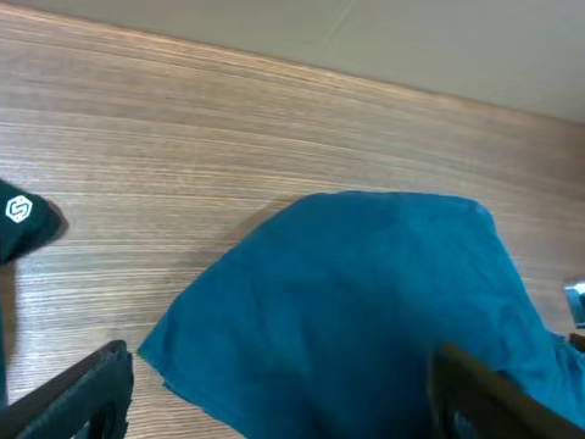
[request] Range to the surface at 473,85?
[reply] 0.512 meters.
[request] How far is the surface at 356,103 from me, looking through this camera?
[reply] 0.464 meters.
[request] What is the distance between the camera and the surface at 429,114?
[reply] 0.505 meters.
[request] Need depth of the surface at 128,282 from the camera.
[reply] 0.321 meters.
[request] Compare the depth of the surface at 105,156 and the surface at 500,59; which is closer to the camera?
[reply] The surface at 105,156.
